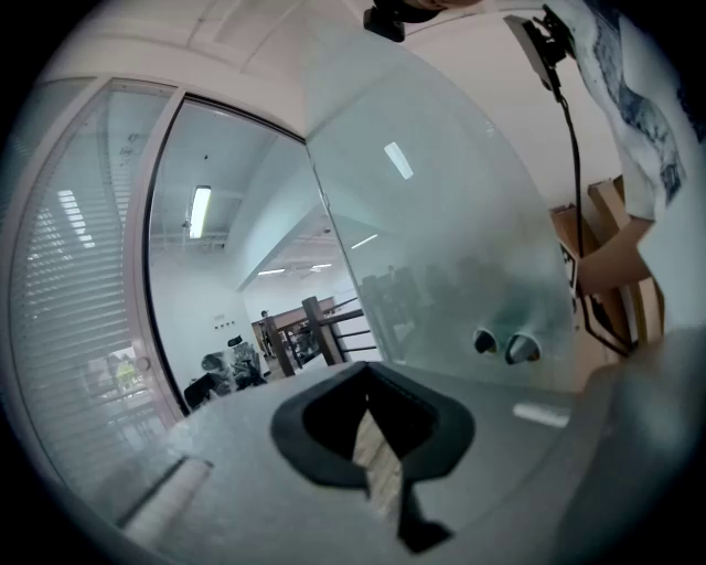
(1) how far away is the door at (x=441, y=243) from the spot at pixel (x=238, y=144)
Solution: Roughly 8.4 ft
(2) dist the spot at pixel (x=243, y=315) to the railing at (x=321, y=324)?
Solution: Roughly 7.4 ft
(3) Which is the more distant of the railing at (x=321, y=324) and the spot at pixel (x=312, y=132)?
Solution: The railing at (x=321, y=324)
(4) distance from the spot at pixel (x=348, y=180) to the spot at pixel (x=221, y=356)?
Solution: Roughly 5.5 ft
